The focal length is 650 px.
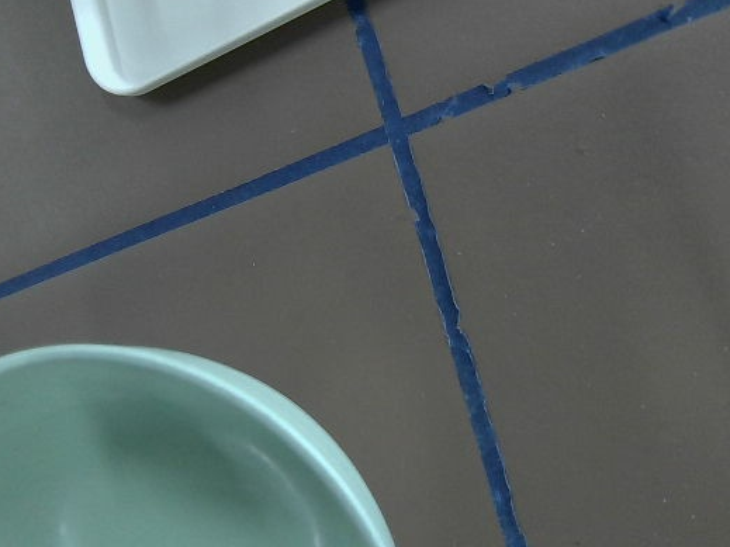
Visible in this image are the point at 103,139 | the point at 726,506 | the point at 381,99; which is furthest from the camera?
the point at 103,139

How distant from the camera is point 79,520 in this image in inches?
7.81

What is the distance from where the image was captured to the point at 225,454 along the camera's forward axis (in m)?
0.20

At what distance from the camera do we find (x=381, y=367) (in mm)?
336

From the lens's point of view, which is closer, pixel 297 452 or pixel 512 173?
pixel 297 452

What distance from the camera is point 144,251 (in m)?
0.39

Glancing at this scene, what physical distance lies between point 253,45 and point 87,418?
0.791ft

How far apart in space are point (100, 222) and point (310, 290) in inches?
5.87

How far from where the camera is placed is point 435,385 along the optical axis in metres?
0.33

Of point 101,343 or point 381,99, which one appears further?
point 101,343

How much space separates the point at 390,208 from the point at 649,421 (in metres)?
0.16

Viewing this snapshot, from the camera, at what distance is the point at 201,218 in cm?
37.5

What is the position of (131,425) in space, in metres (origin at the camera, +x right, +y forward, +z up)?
(-0.070, 0.195, -0.046)

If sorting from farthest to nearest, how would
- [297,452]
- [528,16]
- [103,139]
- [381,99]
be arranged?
1. [103,139]
2. [381,99]
3. [528,16]
4. [297,452]

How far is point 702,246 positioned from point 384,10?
7.51 inches

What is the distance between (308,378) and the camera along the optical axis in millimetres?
351

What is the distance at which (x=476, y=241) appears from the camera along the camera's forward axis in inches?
12.56

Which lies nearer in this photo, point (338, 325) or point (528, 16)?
point (528, 16)

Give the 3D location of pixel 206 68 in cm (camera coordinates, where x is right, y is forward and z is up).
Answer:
(-9.2, 37.4, 11.9)

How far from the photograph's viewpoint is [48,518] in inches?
7.73

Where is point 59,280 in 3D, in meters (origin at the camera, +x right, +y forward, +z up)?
(-0.195, 0.412, -0.005)

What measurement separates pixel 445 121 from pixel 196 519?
0.712 feet

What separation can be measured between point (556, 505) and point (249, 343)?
7.02 inches
